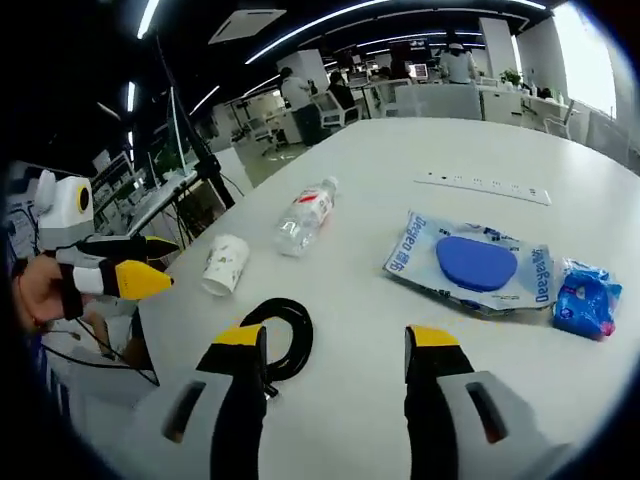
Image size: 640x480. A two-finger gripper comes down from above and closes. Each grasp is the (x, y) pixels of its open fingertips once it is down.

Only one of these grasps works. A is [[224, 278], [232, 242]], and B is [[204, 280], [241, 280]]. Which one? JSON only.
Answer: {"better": "B", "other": "slips"}

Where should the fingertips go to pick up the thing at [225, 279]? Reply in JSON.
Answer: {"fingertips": [[200, 283], [241, 278]]}

